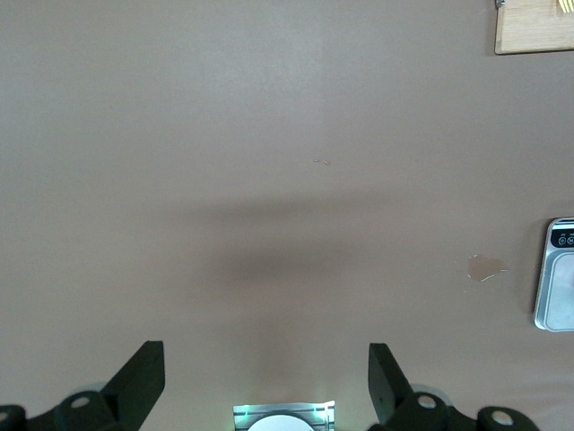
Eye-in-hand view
How far is the small wet stain located at [484, 266] beyond the wooden cutting board located at [535, 27] as seen from the camera? Tell me briefly.
Answer:
Roughly 10.3 cm farther from the camera.
Find the depth of the surface at [469, 306]. Answer in a sentence.
Answer:
That's 61.4 cm.
How far does the camera sit from the scale located at [560, 287]? Answer in a sentence.
Answer:
The scale located at [560, 287] sits about 56.7 cm away.
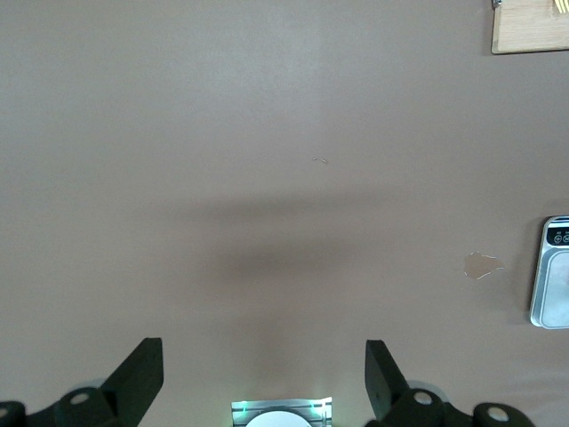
Find the depth of the table located at [261, 350]. Answer in a sentence.
Answer:
That's 63.4 cm.
How far does the camera sit from the surface at [270, 276]? Answer in a sentence.
Answer:
The surface at [270, 276] sits about 59.3 cm away.
